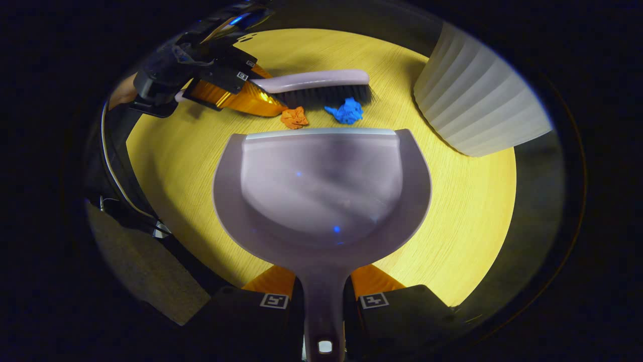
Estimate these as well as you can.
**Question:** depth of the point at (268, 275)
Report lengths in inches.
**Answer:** 3.8 inches

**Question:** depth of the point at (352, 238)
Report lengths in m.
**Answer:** 0.149 meters

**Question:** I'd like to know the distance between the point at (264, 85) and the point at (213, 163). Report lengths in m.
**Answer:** 0.138 meters

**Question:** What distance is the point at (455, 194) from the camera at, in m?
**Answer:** 0.177 meters

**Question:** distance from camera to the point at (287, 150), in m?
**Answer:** 0.167 meters

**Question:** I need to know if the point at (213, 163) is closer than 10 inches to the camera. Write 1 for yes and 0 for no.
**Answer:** 1

